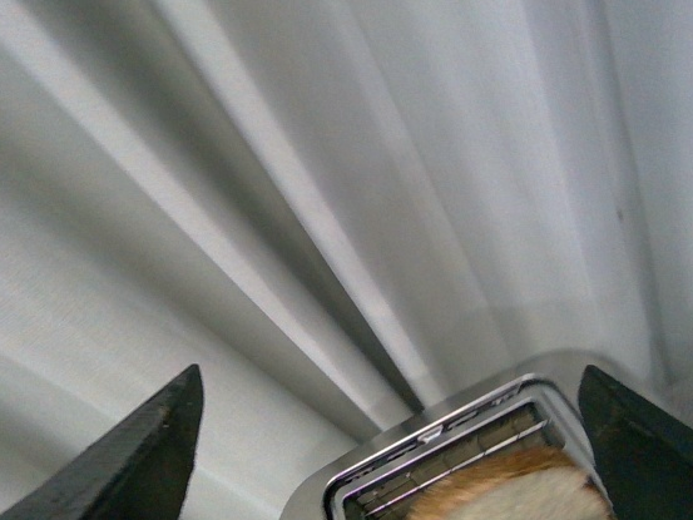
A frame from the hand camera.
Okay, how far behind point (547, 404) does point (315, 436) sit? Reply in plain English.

The depth offset of point (315, 436) relative to point (547, 404) is 9.8 cm.

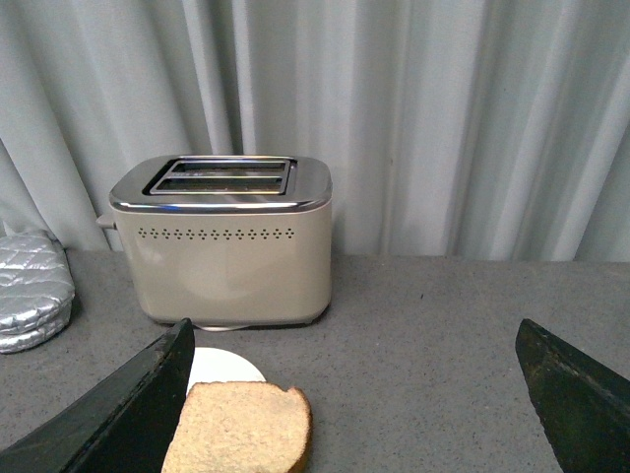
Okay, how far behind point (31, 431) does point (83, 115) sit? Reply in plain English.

The depth offset of point (83, 115) relative to point (31, 431) is 21.0 cm.

